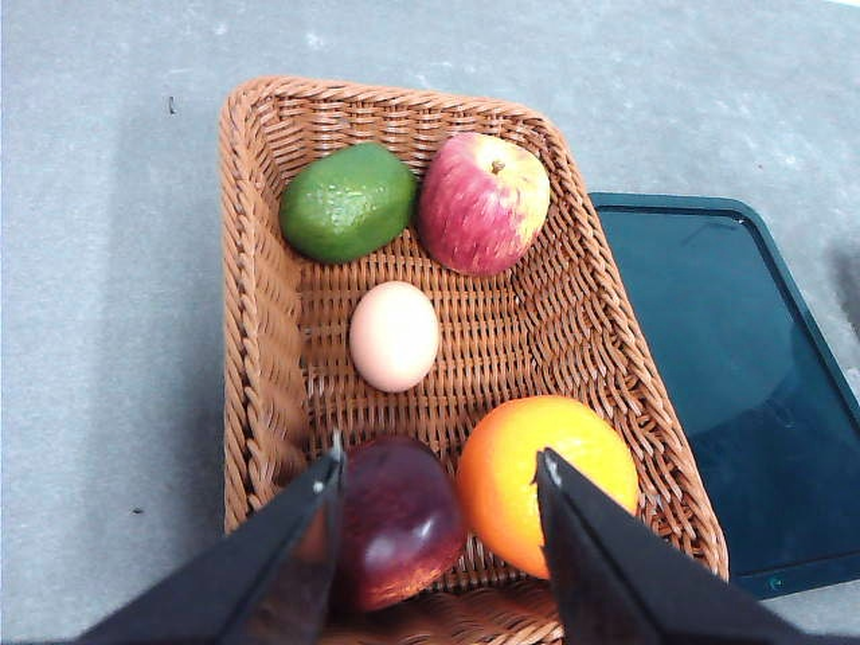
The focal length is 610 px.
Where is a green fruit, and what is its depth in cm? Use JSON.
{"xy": [347, 202], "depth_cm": 30.2}
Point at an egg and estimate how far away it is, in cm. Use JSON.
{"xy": [393, 337], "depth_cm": 28.7}
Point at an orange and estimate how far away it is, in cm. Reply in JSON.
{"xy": [505, 469], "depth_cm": 24.7}
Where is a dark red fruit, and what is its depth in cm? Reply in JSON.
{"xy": [397, 516], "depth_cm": 22.1}
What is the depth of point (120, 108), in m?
0.374
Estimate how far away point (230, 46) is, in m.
0.429
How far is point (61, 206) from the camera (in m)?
0.329
